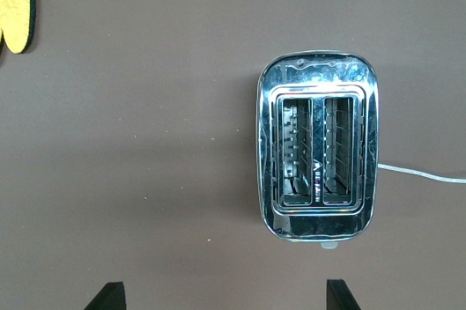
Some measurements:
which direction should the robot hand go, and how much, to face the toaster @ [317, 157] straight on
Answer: Right: 4.1 inches, up: 1.3 inches
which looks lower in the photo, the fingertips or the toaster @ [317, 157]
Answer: The fingertips
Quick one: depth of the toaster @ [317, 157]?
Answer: About 17.5 inches
